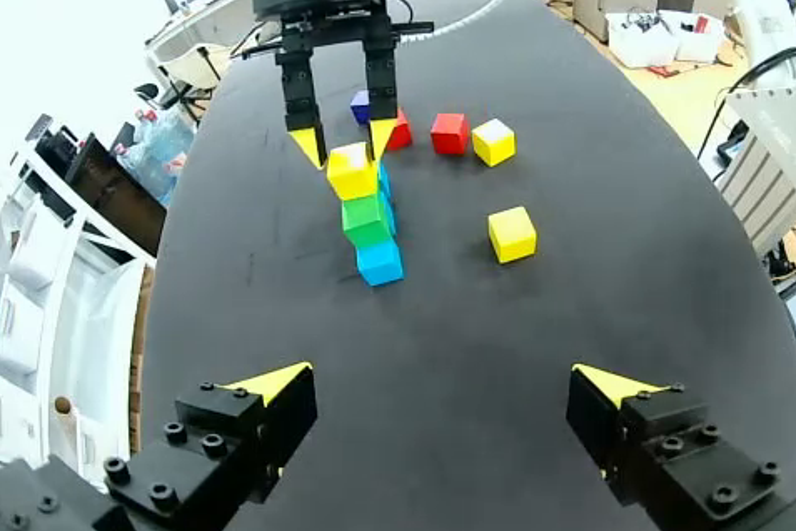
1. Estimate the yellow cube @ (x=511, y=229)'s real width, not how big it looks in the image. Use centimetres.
My estimate is 3.4cm.
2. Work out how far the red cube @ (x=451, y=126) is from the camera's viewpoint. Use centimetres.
Approximately 34.1cm.
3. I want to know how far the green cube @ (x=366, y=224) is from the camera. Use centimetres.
The camera is 26.0cm from the green cube @ (x=366, y=224).
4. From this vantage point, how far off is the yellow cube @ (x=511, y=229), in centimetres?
The camera is 26.8cm from the yellow cube @ (x=511, y=229).
